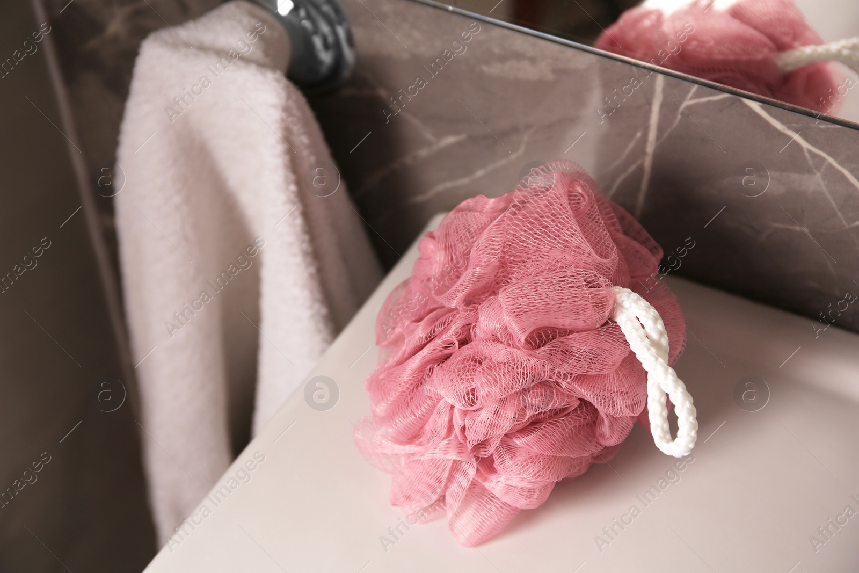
Could you tell me whether the pink shower puff at (510, 352) would fit into a gap 230 mm wide? Yes.
From the camera, how far is the white braided cord loop at (657, 372)? Tell me briefly. Roughly 254 mm.
In this picture, how far from the camera is the pink shower puff at (510, 352)? Tell me briefly. 254 mm.
